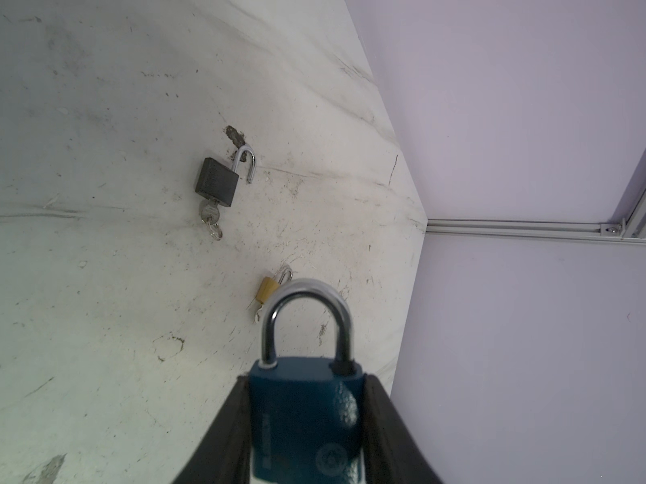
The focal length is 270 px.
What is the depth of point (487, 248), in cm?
69.5
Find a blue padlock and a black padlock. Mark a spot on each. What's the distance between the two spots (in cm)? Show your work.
Blue padlock: pixel (305, 392), depth ≈ 8.0 cm
Black padlock: pixel (217, 182), depth ≈ 22.3 cm
Offset in the image plane ≈ 11.3 cm
Depth offset = 22.3 − 8.0 = 14.3 cm
Distance = √(offset in the image plane² + depth offset²) = √(11.3² + 14.3²) = 18.2 cm
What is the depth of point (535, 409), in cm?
53.7
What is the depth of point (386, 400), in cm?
7.7
